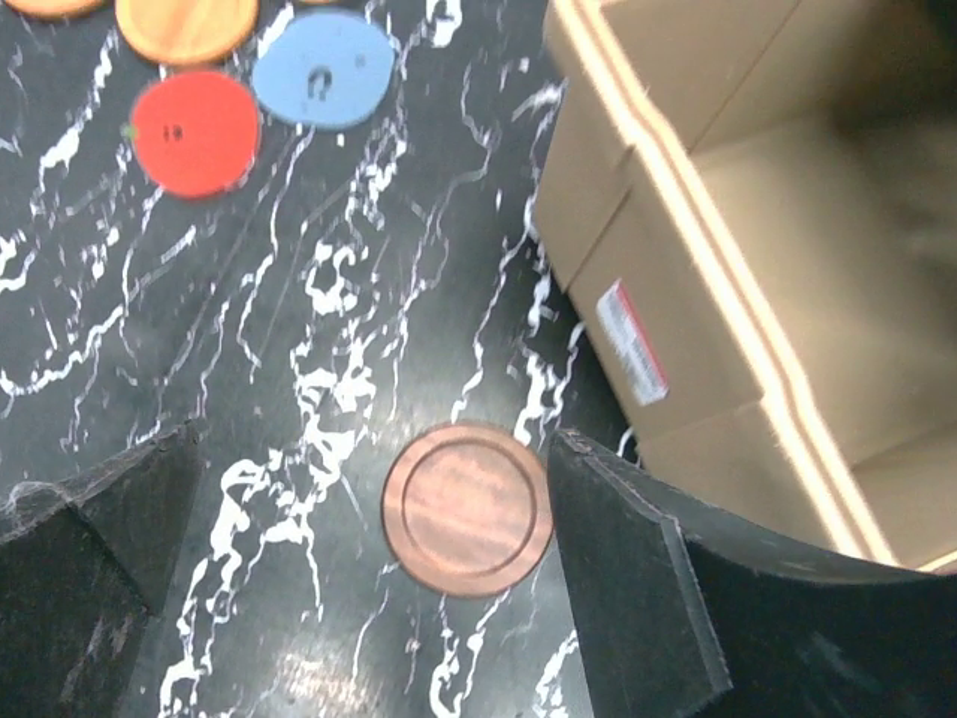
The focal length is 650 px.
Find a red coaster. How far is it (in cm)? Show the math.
Position in the image: (196, 115)
Endpoints: (133, 134), (257, 134)
Size in the image = 257 - 133 = 124 px
Real size ≈ 7.6 cm
Depth = focal length × real size / size in the image = 650 × 7.6 / 124 = 39.8 cm
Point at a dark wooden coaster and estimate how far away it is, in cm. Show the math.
Position in the image: (464, 489)
Endpoints: (468, 424), (468, 596)
Size in the image = 596 - 424 = 172 px
Real size ≈ 8.7 cm
Depth = focal length × real size / size in the image = 650 × 8.7 / 172 = 32.9 cm
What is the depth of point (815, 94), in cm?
35.4
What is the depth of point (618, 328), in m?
0.307
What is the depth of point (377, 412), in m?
0.355
